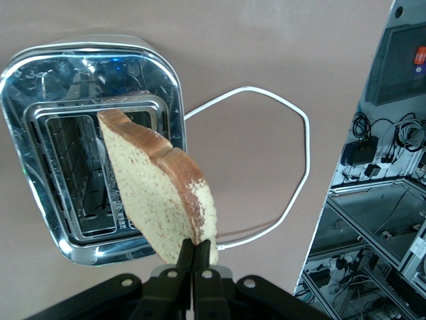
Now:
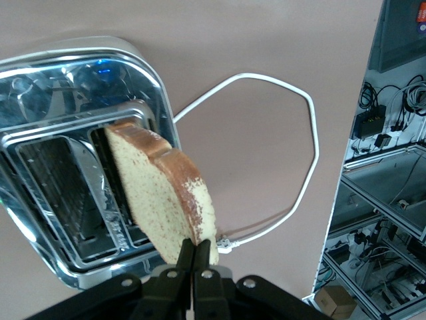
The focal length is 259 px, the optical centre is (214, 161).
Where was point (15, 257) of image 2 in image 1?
[9, 231]
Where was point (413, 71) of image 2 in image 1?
[406, 108]
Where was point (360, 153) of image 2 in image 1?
[350, 179]
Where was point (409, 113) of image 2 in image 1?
[400, 148]
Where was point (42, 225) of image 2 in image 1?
[53, 194]
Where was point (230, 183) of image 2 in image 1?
[223, 187]
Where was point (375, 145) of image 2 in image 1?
[365, 173]
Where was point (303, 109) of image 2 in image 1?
[299, 126]
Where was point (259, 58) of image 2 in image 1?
[265, 74]
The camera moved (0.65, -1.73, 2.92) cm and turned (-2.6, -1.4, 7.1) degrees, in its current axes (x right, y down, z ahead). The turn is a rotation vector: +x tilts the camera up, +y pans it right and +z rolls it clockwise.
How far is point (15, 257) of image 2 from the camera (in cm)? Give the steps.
Same point in image 1: (9, 231)
Lens distortion: small
Without the rotation = (9, 231) rotated by (2.6, 1.4, -7.1) degrees = (31, 241)
Parallax in x = 31 - 15 = 16 px
Pixels from centre = 31 - 214 = -183 px
Depth = (focal length * move right - pixels from centre * move ahead) / parallax = (259 * 0.65 - (-183) * 2.92) / 16 = (168.35 - (-534.36)) / 16 = 702.71 / 16 = 43.9 cm
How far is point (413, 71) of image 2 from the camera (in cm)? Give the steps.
Same point in image 1: (406, 108)
Lens distortion: small
Without the rotation = (406, 108) rotated by (2.6, 1.4, -7.1) degrees = (409, 70)
Parallax in x = 409 - 413 = -4 px, too small to triangulate
Depth ≈ 146.6 cm
